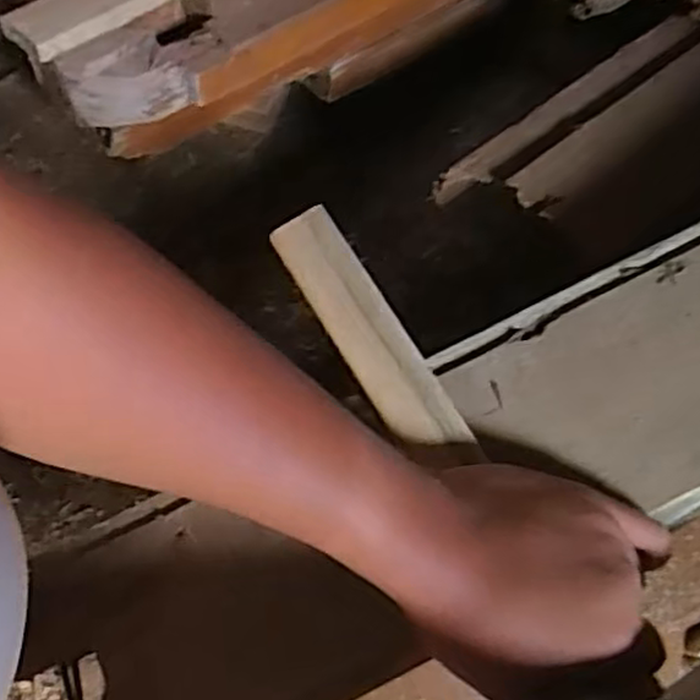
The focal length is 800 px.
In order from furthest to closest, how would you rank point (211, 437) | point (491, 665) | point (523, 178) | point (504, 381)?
point (523, 178)
point (504, 381)
point (491, 665)
point (211, 437)

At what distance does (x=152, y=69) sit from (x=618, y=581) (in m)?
0.435

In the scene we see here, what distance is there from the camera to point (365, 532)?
32.8cm

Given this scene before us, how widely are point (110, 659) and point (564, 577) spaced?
0.224m

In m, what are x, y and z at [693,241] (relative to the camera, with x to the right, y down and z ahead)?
(0.185, -0.058, 0.448)

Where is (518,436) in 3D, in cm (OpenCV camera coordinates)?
(8.5, 4.4, 41.3)

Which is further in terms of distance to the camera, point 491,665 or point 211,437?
point 491,665

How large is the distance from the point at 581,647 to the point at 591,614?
0.57 inches

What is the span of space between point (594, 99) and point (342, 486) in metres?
0.381

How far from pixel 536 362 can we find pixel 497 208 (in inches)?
12.47

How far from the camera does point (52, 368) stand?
27.6 cm

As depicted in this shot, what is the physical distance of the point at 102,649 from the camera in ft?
1.289

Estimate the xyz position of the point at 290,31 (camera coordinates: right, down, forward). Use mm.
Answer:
(-44, -232, 593)

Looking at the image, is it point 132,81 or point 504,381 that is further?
point 132,81

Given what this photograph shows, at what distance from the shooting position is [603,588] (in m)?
0.343

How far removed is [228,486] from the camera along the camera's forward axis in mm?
310

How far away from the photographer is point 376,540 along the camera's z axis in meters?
0.331

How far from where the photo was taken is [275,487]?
313 mm

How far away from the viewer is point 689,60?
1.949ft

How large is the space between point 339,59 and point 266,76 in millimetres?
93

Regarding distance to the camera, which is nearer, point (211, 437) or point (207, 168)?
point (211, 437)

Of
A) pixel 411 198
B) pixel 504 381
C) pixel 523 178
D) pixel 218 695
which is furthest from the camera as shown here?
pixel 411 198

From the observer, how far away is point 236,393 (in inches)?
11.77
